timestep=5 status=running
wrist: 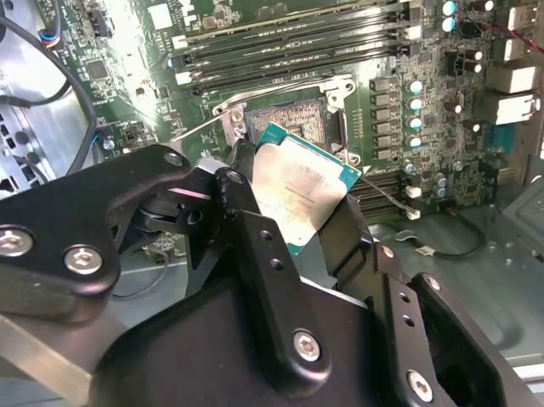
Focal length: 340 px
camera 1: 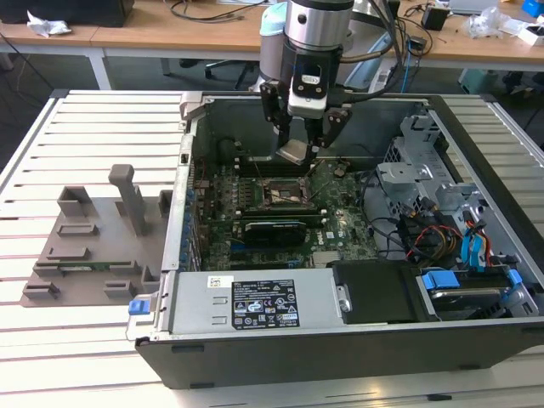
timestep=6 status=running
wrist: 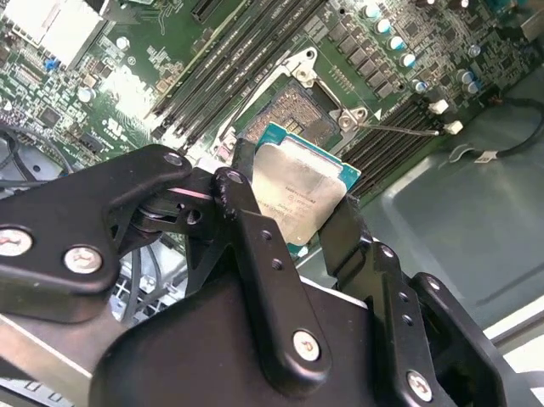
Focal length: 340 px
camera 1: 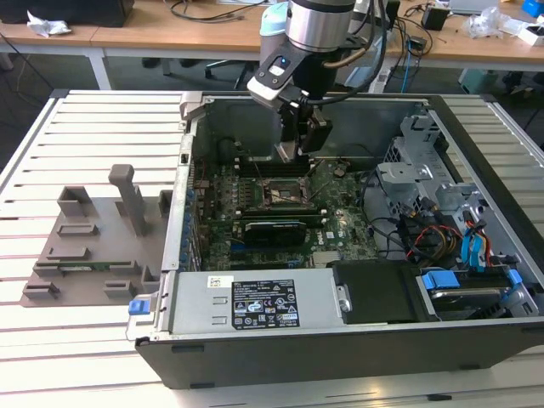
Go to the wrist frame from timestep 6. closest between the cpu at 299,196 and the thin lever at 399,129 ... The cpu
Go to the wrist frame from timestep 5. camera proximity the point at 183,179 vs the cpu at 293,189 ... The point at 183,179
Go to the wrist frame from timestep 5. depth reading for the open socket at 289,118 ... 24.6 cm
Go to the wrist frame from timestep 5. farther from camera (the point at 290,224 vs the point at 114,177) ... The point at 290,224
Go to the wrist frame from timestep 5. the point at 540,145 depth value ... 22.5 cm
